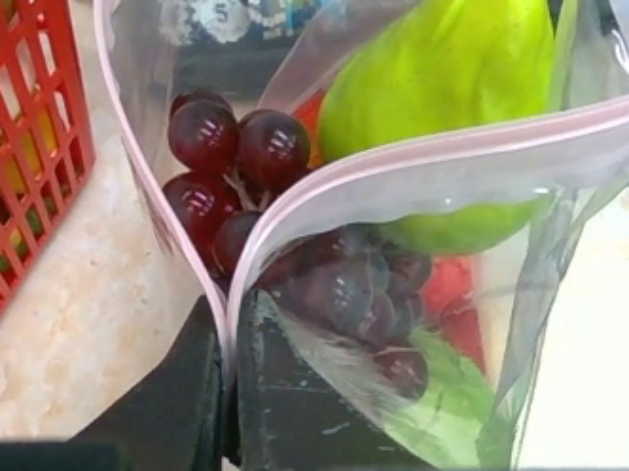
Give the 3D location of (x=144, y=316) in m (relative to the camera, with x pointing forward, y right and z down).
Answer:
(0.448, -0.094, 0.045)

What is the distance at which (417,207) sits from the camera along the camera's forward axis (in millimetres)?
147

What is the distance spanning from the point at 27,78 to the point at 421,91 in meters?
0.20

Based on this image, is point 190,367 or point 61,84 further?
point 61,84

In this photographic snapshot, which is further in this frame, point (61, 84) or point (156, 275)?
point (156, 275)

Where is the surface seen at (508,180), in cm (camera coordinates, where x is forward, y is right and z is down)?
(14.4, 3.3, -1.0)

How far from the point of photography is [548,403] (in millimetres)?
432

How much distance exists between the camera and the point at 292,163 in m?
0.23

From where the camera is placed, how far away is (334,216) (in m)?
0.14

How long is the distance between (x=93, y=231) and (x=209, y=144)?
0.26 m

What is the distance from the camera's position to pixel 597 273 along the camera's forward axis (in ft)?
1.51

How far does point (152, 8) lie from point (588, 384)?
1.065 ft

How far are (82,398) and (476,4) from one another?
12.13 inches

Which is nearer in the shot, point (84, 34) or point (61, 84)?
point (61, 84)

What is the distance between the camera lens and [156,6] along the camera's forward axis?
20.2 centimetres

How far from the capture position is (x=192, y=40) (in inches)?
8.68

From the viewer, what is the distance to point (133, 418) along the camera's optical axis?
0.09 metres

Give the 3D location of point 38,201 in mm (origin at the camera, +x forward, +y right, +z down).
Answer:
(410, -142, -17)

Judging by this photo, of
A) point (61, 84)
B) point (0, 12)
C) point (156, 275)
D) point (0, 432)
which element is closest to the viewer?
point (0, 12)

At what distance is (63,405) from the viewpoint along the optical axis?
0.43m

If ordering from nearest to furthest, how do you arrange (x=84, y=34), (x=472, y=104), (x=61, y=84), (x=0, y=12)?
(x=472, y=104), (x=0, y=12), (x=61, y=84), (x=84, y=34)

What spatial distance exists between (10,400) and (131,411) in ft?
1.22

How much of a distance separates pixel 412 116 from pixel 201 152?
0.06 m
